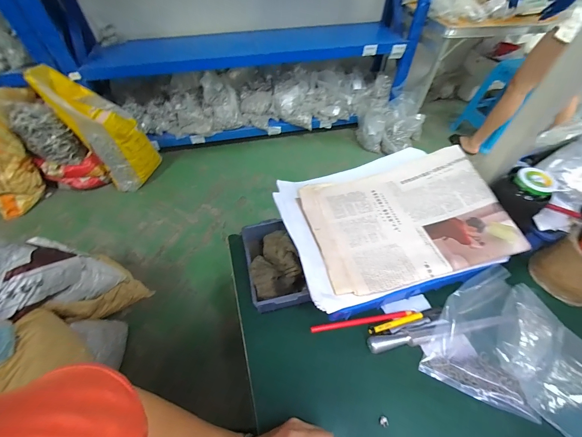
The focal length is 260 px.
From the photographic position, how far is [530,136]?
0.368 metres

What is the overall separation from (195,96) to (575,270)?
1810 millimetres

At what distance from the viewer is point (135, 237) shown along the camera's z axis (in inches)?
62.20

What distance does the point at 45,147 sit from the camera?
5.378ft

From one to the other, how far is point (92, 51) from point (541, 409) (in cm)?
207.0

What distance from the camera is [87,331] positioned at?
989 millimetres

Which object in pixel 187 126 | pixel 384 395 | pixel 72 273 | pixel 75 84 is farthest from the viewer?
pixel 187 126

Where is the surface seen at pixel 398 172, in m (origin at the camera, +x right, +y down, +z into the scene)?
(0.190, -0.082, 0.467)

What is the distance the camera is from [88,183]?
5.658 ft

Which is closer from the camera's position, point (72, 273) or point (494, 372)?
point (494, 372)

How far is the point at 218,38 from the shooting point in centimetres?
183.8

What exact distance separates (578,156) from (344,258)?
455mm

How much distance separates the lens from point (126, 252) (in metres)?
1.505

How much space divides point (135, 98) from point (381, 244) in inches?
73.17

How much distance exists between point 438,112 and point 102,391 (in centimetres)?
270.9

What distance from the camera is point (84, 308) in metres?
1.072

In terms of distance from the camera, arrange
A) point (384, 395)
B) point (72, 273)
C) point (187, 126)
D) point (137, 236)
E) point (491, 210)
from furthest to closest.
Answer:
point (187, 126), point (137, 236), point (72, 273), point (491, 210), point (384, 395)

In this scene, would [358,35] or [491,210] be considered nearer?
[491,210]

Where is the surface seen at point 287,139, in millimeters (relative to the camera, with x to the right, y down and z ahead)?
(-28, -563, 1877)

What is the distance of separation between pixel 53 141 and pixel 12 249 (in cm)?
92.9

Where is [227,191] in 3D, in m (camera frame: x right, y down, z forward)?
(-0.393, -0.166, 1.626)

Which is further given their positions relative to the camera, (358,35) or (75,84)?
(358,35)

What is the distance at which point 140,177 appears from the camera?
67.53 inches
